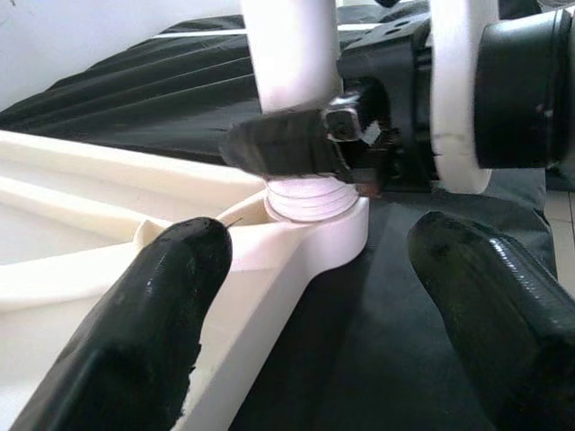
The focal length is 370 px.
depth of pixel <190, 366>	71 mm
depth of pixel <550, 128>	91 mm
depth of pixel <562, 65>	88 mm
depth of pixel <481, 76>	94 mm
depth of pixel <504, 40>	94 mm
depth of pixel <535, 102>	90 mm
